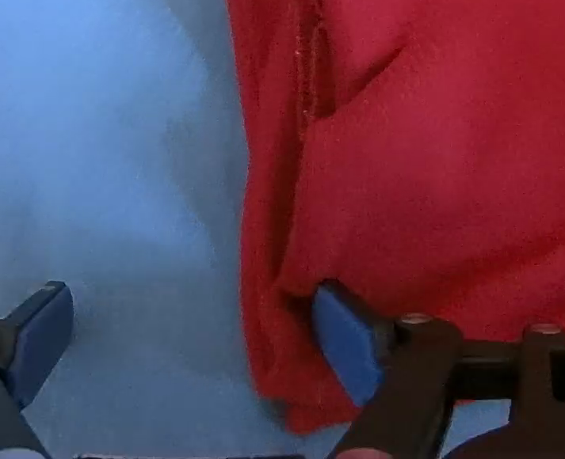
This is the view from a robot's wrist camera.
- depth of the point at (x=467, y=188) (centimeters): 15.1
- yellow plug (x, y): Not in the image
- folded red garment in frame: Yes
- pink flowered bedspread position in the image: Can't see any pink flowered bedspread
